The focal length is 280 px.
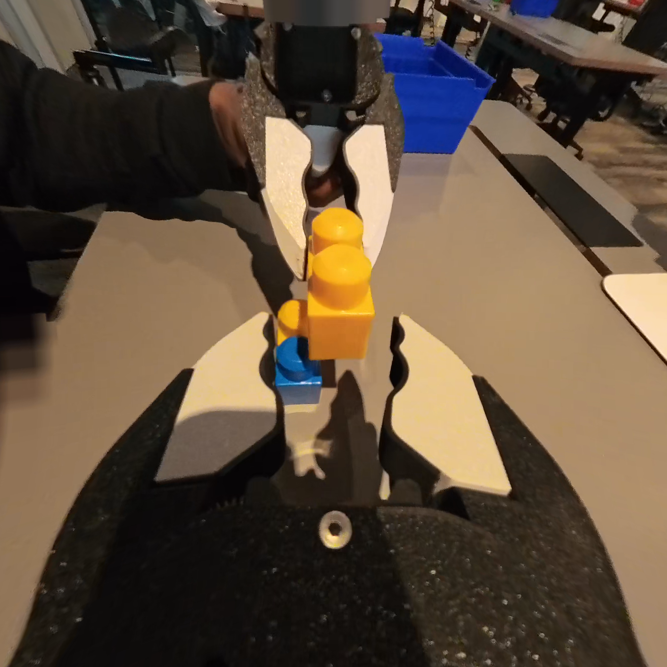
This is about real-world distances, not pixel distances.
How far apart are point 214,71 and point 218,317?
2102mm

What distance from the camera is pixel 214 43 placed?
1.503 metres

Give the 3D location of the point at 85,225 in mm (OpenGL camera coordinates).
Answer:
(-328, 142, -371)

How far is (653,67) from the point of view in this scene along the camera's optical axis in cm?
161.3

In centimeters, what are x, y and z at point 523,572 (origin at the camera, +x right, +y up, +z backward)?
(3.0, -3.7, -4.4)

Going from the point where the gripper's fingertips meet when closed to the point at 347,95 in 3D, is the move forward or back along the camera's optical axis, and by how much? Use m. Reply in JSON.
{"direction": "forward", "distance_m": 0.022}

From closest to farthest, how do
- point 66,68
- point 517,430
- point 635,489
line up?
1. point 517,430
2. point 635,489
3. point 66,68

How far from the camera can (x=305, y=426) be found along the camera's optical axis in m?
0.209

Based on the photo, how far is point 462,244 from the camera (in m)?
0.350

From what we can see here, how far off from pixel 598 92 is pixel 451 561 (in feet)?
9.470

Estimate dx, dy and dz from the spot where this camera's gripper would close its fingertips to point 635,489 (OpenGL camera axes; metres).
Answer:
(0.223, -0.126, -0.064)

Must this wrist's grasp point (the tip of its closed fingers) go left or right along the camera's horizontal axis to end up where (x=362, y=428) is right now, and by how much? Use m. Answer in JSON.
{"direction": "right", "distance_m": 0.022}

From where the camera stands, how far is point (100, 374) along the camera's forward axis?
214mm

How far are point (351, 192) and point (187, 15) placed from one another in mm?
3917

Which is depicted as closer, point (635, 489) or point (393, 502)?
point (393, 502)

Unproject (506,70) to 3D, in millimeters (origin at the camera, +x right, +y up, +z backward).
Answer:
(1452, 2210, -2347)

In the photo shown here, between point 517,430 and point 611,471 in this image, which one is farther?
point 611,471

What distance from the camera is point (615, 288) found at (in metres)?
0.326

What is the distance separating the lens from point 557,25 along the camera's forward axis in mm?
2106

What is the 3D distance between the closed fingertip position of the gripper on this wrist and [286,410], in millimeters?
106

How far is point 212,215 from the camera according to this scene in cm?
33.3

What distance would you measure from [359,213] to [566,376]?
9.57 inches

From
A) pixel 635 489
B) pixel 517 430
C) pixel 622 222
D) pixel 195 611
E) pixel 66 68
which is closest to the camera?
pixel 195 611

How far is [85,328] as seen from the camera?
234 millimetres

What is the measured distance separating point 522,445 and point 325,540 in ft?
0.165

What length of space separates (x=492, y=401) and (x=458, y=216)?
14.86 inches

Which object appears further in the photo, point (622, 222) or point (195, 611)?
point (622, 222)
